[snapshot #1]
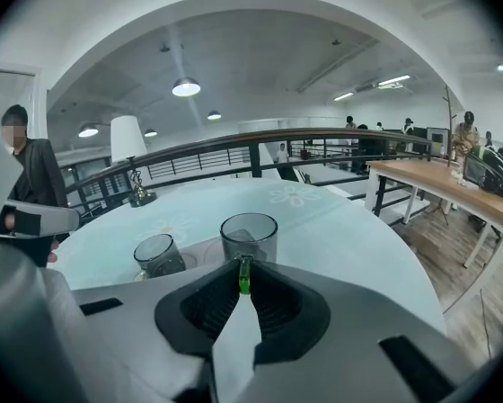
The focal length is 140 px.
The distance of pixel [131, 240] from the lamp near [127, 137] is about 40.0 centimetres.
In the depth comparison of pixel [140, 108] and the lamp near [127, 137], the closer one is the lamp near [127, 137].
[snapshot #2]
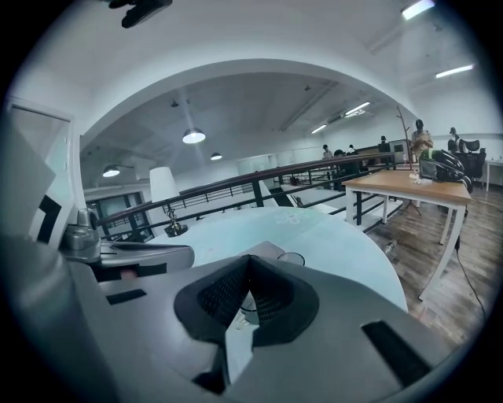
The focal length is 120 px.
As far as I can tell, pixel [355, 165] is 114.1 centimetres from the camera.
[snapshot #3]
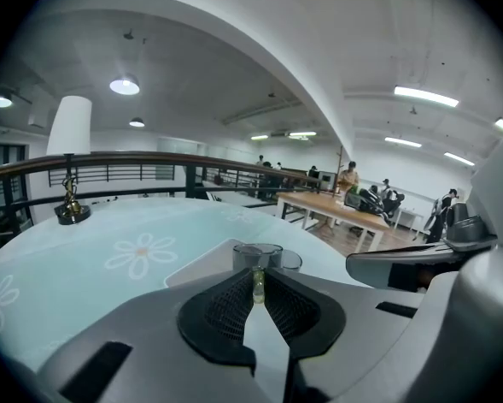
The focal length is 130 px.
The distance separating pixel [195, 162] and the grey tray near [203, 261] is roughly 76.2 centimetres.
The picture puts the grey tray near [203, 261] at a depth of 20.8 centimetres.
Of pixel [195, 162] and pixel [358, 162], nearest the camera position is pixel [195, 162].
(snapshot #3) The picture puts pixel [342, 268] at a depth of 25.0 centimetres.
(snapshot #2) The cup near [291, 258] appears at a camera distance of 21.7 centimetres.
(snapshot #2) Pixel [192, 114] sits 301.8 centimetres from the camera.
